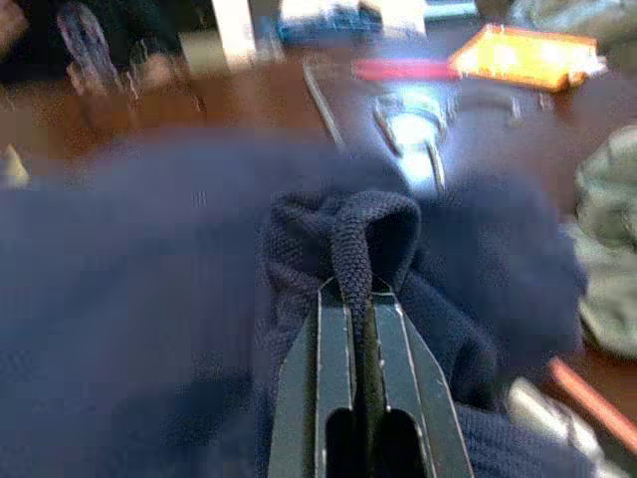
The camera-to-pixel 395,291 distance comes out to 4.0 inches.
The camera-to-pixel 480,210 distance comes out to 4.6 inches.
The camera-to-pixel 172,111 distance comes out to 20.3 inches.
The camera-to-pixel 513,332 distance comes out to 4.2 inches.
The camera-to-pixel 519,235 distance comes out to 4.5 inches.
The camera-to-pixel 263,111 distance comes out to 19.3 inches.
